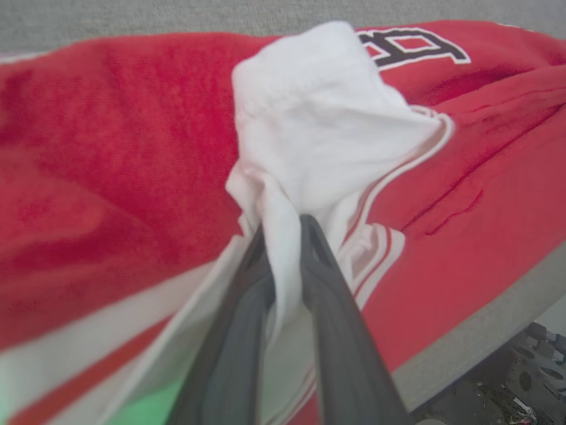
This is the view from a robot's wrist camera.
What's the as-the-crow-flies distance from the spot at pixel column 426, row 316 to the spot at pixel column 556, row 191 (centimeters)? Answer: Roughly 12.8 cm
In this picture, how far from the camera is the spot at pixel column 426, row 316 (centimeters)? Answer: Roughly 14.4 cm
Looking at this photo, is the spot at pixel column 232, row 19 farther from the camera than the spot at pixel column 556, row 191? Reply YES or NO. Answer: NO
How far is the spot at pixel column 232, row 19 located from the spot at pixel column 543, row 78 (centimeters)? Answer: Roughly 18.5 cm
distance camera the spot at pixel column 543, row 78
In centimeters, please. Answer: Roughly 16.0 cm
